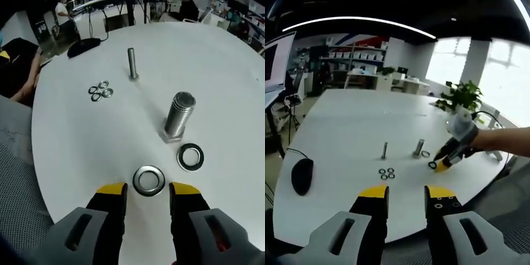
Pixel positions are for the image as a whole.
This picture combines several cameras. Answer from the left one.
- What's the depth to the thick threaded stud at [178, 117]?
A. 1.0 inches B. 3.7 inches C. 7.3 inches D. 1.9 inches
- B
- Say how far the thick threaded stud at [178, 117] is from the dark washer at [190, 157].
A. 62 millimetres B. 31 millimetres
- A
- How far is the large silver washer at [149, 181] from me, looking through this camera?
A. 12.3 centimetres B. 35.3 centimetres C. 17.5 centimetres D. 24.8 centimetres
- A
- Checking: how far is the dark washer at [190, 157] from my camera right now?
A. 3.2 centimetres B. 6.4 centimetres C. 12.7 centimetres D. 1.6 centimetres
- C
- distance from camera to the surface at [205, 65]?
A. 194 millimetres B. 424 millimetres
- A
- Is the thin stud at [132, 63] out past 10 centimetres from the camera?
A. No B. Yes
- B
